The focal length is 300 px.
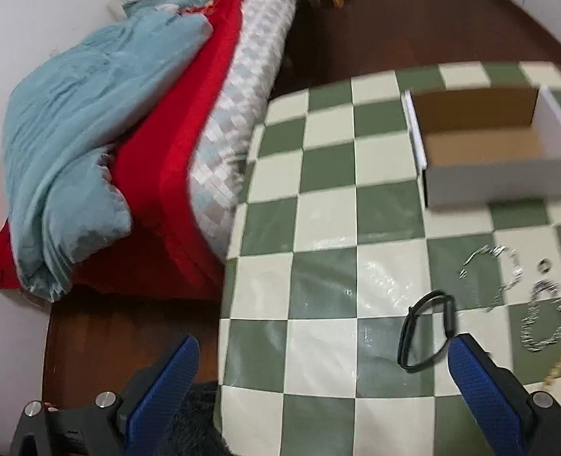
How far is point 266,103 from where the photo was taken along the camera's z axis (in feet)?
2.07

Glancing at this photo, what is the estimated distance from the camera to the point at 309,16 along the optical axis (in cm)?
175.2

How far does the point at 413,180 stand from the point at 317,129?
0.578 feet

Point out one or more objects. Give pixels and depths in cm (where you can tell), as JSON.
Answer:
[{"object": "green-and-white checkered table", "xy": [325, 286], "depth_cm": 32.0}, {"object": "black band", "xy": [426, 331]}, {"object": "open white cardboard box", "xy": [491, 148], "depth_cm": 30.0}]

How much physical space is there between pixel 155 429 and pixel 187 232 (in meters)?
0.44

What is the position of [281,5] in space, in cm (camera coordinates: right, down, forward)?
(-2.8, -83.5, 90.9)

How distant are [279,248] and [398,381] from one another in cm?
20.6

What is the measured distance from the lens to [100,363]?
3.458 ft

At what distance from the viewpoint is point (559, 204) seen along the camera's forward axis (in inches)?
9.13

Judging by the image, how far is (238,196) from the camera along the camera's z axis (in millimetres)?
476

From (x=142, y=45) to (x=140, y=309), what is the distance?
0.92m

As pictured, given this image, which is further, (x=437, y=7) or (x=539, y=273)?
(x=437, y=7)

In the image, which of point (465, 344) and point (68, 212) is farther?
point (68, 212)

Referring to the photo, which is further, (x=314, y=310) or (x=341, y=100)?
(x=341, y=100)

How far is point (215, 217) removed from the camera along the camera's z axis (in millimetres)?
477

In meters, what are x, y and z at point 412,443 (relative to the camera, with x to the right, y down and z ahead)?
(0.114, 0.197, 0.204)

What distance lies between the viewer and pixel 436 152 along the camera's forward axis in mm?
333

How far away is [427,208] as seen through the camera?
30.7 cm
